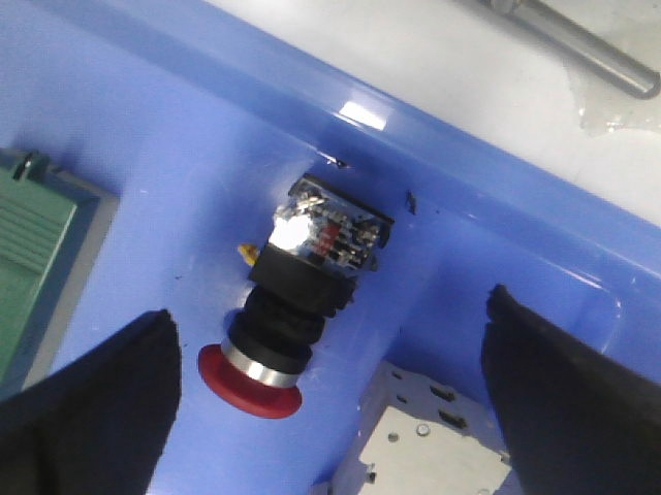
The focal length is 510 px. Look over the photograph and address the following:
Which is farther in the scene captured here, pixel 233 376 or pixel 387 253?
pixel 387 253

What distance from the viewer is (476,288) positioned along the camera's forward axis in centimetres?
18.8

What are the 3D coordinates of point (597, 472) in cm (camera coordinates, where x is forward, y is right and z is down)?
(7.3, 3.8, 3.6)

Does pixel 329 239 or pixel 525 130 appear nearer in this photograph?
pixel 329 239

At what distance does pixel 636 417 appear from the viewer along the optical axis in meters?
0.067

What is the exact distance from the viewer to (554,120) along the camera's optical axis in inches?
7.28

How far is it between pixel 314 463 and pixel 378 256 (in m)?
0.085

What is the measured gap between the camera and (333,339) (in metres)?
0.193

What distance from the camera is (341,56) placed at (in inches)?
7.29

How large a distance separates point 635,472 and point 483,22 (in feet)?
0.515

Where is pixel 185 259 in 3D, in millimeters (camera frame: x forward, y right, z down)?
(192, -55, 13)

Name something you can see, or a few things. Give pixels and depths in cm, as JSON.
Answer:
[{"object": "button", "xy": [284, 308], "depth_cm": 16.3}, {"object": "green block", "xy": [36, 258], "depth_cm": 16.4}, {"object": "blue tray", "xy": [156, 134], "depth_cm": 18.8}, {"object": "white terminal block", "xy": [423, 444], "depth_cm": 15.7}]

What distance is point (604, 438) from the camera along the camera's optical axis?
0.235ft

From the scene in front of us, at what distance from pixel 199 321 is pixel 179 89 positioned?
0.087 meters

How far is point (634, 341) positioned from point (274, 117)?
150 millimetres

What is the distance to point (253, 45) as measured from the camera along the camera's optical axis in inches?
6.13

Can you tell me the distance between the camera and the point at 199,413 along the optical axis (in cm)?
19.9
